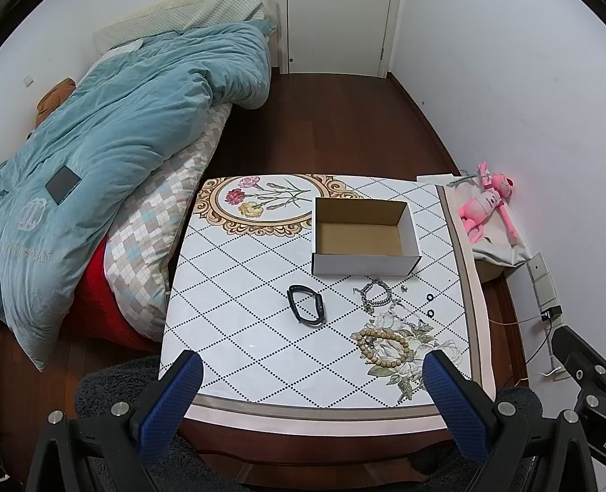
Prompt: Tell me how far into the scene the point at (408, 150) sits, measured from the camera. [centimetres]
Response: 137.7 cm

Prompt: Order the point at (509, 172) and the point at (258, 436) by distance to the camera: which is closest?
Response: the point at (258, 436)

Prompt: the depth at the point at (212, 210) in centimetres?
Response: 54.7 cm

